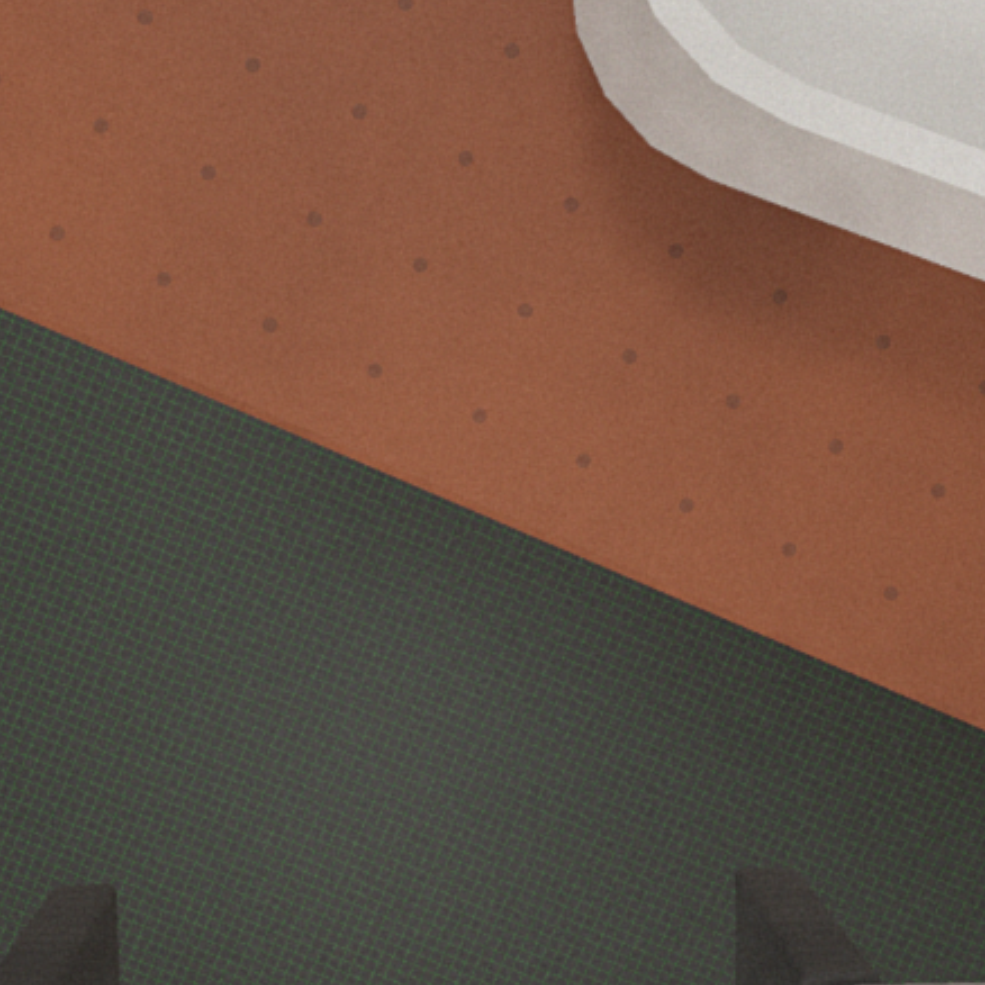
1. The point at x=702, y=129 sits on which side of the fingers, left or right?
right
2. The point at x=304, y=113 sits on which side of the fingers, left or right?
left
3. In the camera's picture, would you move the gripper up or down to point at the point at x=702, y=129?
up
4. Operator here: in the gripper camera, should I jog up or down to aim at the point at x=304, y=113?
up
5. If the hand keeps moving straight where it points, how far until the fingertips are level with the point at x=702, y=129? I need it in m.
0.06 metres
